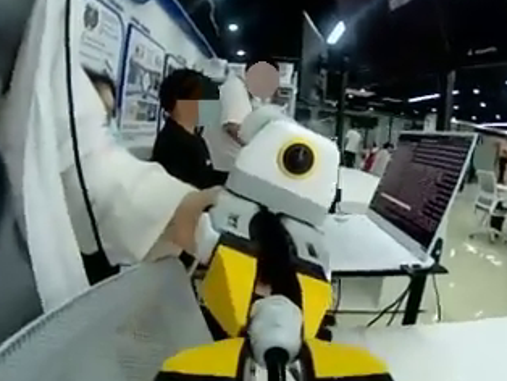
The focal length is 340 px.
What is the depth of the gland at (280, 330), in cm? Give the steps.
Real size ≈ 2.0 cm
Endpoints: (247, 330), (301, 330)
Apparent size = 301 − 247 = 54 px
Distance from the camera = focal length × real size ÷ apparent size = 340 × 2.0 ÷ 54 = 12.6 cm
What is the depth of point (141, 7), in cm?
251.5
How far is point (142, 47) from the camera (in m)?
2.691
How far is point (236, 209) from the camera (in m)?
0.226
